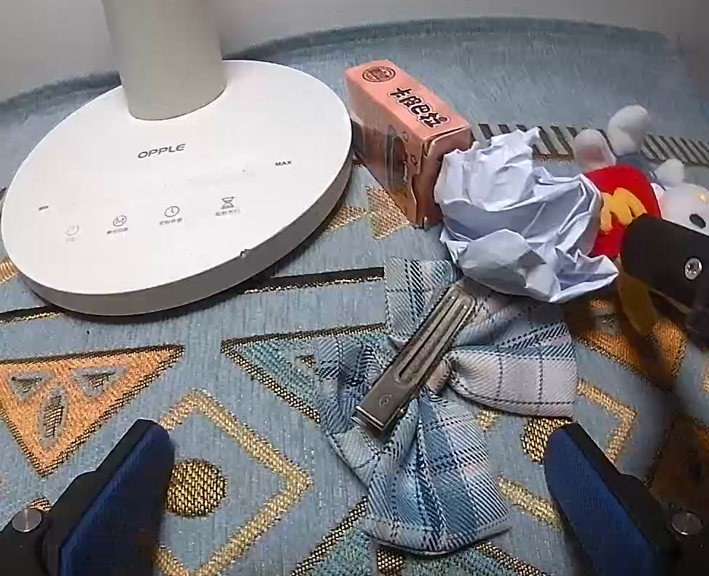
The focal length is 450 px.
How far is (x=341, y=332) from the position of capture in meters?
0.137

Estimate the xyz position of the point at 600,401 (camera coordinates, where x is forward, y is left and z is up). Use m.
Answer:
(0.122, -0.077, -0.035)

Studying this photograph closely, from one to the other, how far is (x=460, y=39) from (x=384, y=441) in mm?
240

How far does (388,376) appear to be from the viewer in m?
0.118

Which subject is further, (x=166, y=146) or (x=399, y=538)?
(x=166, y=146)

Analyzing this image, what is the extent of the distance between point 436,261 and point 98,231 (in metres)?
0.119

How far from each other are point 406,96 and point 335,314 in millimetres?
84

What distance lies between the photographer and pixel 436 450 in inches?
4.31

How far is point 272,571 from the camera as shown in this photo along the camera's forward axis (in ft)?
0.306

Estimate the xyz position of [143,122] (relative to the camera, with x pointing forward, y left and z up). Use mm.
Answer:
(181, 98, 77)

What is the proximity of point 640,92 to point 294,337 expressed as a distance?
283 millimetres

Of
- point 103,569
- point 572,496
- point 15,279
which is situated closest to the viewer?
point 103,569

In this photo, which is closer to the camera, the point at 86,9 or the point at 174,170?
the point at 174,170

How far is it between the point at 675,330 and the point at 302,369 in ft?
0.449

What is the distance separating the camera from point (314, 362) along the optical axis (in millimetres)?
130

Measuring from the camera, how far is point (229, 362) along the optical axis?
12.9cm

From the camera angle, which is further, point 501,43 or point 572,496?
point 501,43

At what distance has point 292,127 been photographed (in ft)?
0.572

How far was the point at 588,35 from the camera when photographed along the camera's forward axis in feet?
0.770

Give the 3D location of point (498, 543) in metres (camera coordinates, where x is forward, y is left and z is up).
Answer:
(0.098, -0.037, -0.066)

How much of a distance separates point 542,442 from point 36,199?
0.207 metres

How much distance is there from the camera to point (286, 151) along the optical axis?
165 millimetres

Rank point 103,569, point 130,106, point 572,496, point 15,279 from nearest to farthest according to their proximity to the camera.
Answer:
1. point 103,569
2. point 572,496
3. point 15,279
4. point 130,106
